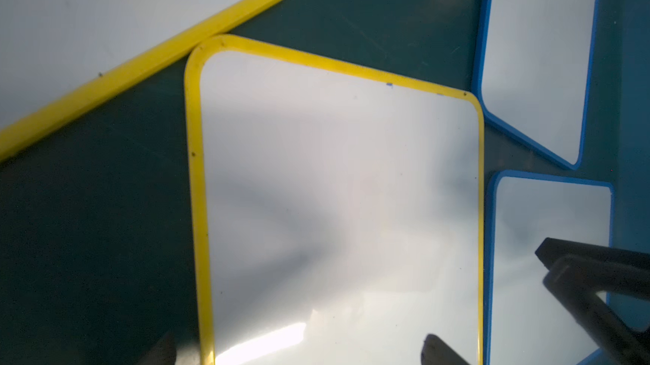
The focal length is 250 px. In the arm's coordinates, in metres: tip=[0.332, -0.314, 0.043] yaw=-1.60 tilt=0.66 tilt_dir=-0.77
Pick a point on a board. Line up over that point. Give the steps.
Board: pixel (59, 30)
Going straight down, the gripper lands at: (267, 303)
Gap right in the image ~ -0.076 m
Gap up in the image ~ 0.104 m
Image right, in the arm's axes = (cos(yaw), sin(yaw)) = (cos(-1.60), sin(-1.60)) = (-0.029, -1.000)
Image up, in the arm's axes = (-sin(yaw), cos(yaw)) = (1.000, -0.029)
Move = gap right * image right + gap up * image up = -0.076 * (-0.029, -1.000) + 0.104 * (1.000, -0.029) = (0.106, 0.073) m
New position = tip + move = (0.332, -0.314) + (0.106, 0.073) = (0.438, -0.241) m
Length of the move = sqrt(0.106**2 + 0.073**2) = 0.129 m
Lined up before the move (within 0.02 m)? 0.129 >= 0.02, so no
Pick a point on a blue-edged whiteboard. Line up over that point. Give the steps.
Blue-edged whiteboard: pixel (535, 43)
Going straight down, the gripper lands at: (267, 303)
Gap right in the image ~ 0.259 m
Gap up in the image ~ 0.180 m
Image right, in the arm's axes = (cos(yaw), sin(yaw)) = (cos(-1.60), sin(-1.60)) = (-0.029, -1.000)
Image up, in the arm's axes = (-sin(yaw), cos(yaw)) = (1.000, -0.029)
Move = gap right * image right + gap up * image up = 0.259 * (-0.029, -1.000) + 0.180 * (1.000, -0.029) = (0.172, -0.264) m
New position = tip + move = (0.332, -0.314) + (0.172, -0.264) = (0.504, -0.578) m
Length of the move = sqrt(0.172**2 + (-0.264)**2) = 0.315 m
Lined up before the move (within 0.02 m)? 0.315 >= 0.02, so no
